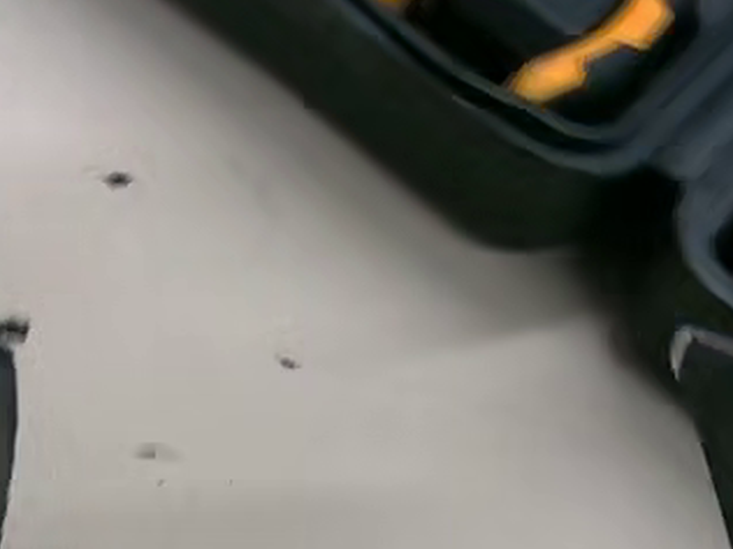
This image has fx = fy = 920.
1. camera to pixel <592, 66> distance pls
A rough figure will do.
17 centimetres.
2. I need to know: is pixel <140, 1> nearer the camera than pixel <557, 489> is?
No.
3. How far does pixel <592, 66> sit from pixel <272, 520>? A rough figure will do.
10 centimetres.
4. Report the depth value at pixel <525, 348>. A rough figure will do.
15 centimetres.
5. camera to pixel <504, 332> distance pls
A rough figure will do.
16 centimetres.
